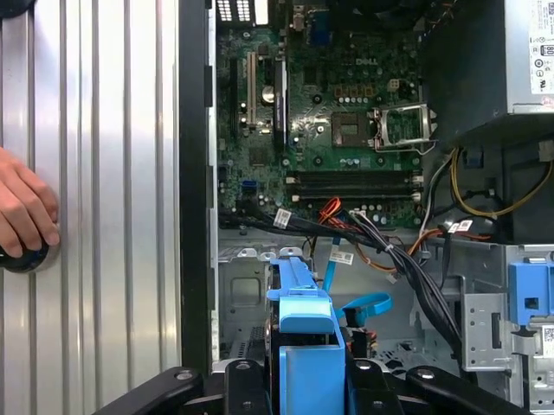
Q: The blue bracket at x=304, y=323 to the point at x=166, y=182, how far (inches)? Format: JSON
A: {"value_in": 13.9}
Q: Which one is farther, camera-wise: the blue bracket at x=304, y=323 or the point at x=128, y=193? Format: JSON
A: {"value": "point at x=128, y=193"}
Q: How far is the point at x=246, y=64 located from the point at x=527, y=293 (inches)? Format: JSON
A: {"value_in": 14.2}
Q: I want to know how far the point at x=413, y=132 is from the camera. Measure in inches. Format: JSON
A: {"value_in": 16.2}
Q: Pick the nearer of the point at x=527, y=293 and the point at x=166, y=182. Format: JSON
A: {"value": "point at x=527, y=293"}
Q: Quick one: depth of the point at x=464, y=210 (inches)? Format: JSON
A: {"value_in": 15.2}
